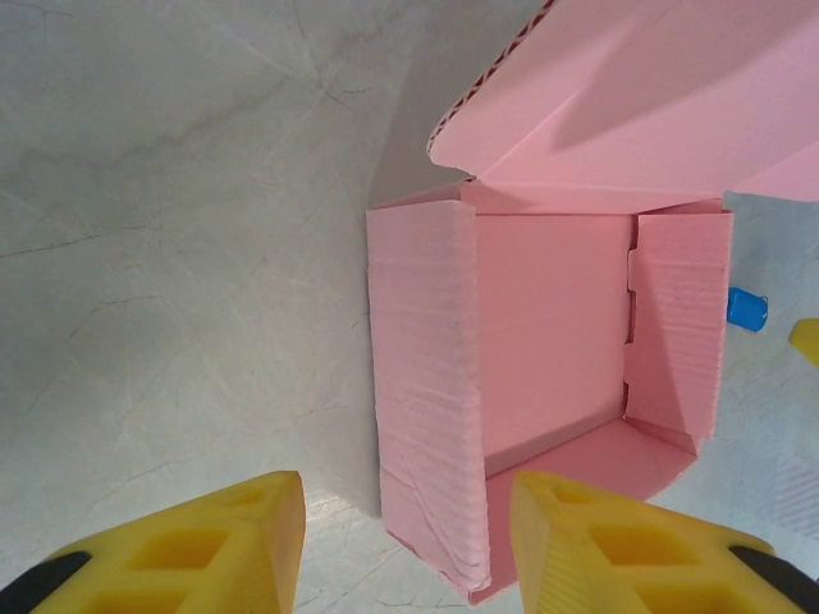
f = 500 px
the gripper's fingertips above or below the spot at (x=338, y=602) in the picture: above
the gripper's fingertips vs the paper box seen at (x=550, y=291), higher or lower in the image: lower
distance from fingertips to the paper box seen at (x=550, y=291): 133 millimetres
